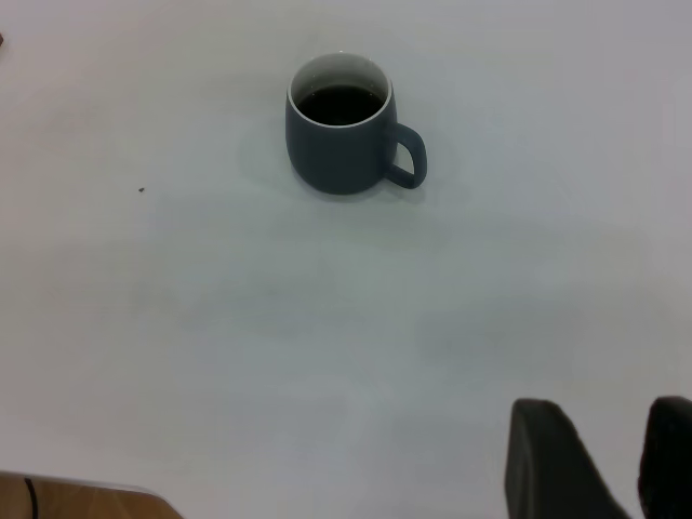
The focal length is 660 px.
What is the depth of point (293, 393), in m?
0.486
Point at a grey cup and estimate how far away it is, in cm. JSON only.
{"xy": [336, 135], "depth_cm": 50.2}
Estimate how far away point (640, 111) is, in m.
0.624
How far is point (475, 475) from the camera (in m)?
0.460
